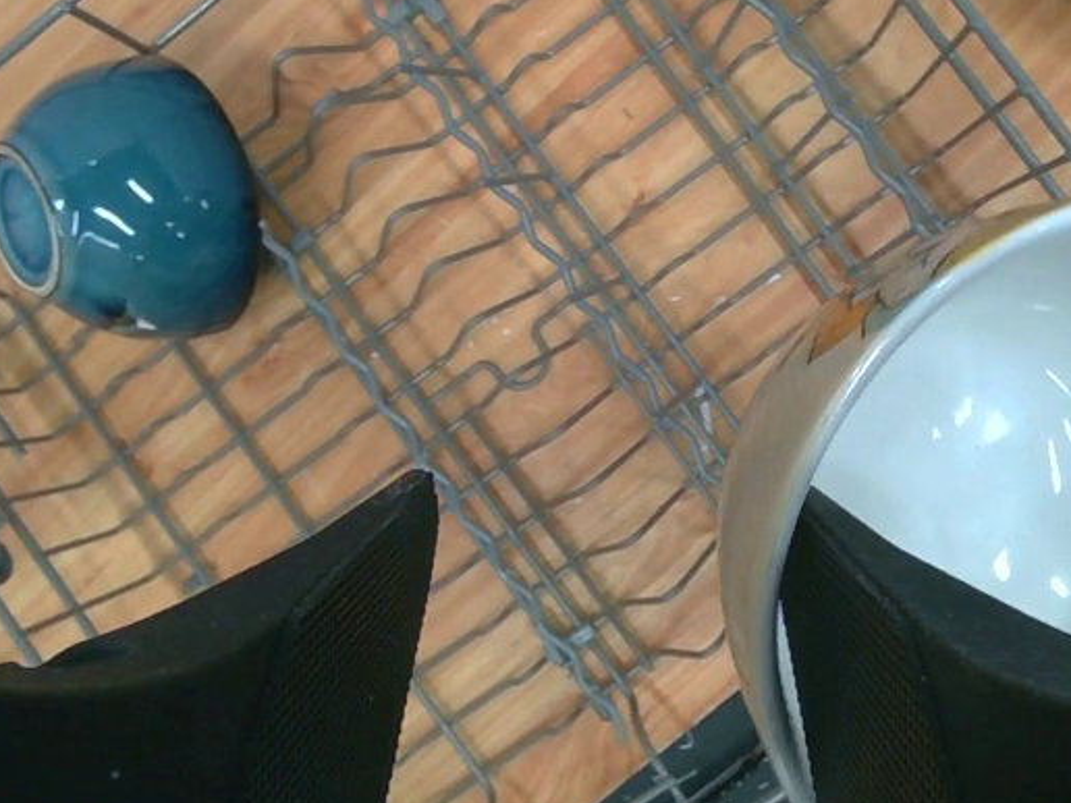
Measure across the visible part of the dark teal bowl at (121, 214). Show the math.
True span ≈ 10.8 cm
Opposite edges: (91, 68), (151, 335)
Span in the image = √((151 - 91)² + (335 - 68)²) = 274 px
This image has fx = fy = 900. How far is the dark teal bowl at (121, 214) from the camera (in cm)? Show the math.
Distance = focal length × true span / span in the image = 900 × 10.8 / 274 = 35.5 cm
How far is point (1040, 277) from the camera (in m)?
0.15
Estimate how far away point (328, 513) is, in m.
0.44
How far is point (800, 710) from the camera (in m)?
0.12
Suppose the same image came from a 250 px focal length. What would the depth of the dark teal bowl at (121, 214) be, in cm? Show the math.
Distance = focal length × true span / span in the image = 250 × 10.8 / 274 = 9.9 cm
